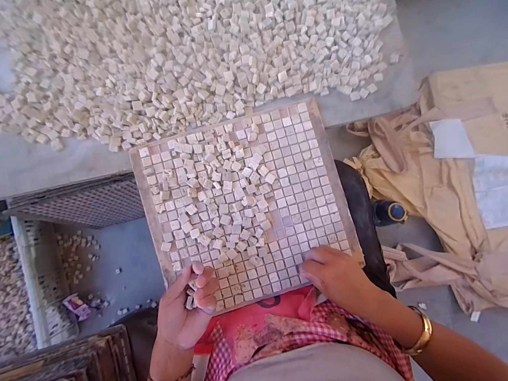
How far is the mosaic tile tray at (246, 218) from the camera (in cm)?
39.8
